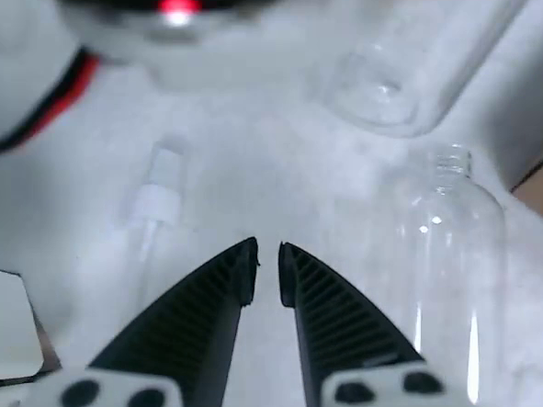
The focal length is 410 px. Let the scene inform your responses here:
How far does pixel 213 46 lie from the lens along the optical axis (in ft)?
0.850

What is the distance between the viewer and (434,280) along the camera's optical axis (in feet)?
0.622

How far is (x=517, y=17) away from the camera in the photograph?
24.4 centimetres

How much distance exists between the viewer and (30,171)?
0.767ft

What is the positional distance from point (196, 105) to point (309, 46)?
0.256ft

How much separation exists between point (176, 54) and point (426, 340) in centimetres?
21.3

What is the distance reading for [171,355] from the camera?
8.7 centimetres

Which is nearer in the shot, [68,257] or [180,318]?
[180,318]

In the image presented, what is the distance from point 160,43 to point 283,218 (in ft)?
0.464

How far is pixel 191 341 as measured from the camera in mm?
91

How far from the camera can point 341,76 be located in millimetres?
242

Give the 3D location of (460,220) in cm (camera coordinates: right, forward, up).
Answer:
(9.2, 19.9, -0.8)

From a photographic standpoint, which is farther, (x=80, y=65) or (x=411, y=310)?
(x=80, y=65)

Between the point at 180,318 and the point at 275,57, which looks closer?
the point at 180,318

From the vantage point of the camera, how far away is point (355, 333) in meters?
0.091

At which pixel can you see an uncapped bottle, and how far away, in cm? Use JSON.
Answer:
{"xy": [446, 231], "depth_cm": 19.8}

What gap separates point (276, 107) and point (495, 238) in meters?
0.133

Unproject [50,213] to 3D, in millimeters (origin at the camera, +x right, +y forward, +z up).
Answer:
(-116, 223, -5)
